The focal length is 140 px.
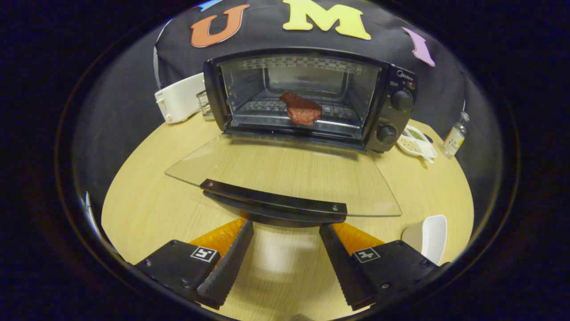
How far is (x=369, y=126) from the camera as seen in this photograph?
20.6 centimetres

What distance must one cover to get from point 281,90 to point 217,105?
0.232 m

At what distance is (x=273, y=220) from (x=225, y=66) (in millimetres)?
280

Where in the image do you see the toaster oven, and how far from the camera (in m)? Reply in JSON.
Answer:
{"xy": [307, 96], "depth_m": 0.366}

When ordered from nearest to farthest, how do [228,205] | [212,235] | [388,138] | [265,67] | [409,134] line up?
[212,235] → [228,205] → [388,138] → [265,67] → [409,134]

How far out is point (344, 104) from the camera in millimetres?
323

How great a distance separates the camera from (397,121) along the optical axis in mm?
173

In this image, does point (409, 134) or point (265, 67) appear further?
point (409, 134)

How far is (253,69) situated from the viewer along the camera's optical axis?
27.9cm

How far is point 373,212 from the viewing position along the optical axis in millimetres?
162

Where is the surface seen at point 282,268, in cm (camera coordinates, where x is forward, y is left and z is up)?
(11.3, 0.7, -13.2)

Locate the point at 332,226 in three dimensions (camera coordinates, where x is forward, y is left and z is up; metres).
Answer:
(0.116, -0.041, -0.068)

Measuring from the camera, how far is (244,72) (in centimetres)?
24.7

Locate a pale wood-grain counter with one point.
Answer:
(147, 209)

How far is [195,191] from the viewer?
0.189 meters

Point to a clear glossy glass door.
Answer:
(285, 171)

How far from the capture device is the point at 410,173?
21.3cm

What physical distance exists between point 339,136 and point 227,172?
20.3 centimetres

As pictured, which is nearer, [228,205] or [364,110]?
[228,205]

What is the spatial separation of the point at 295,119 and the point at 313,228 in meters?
0.184
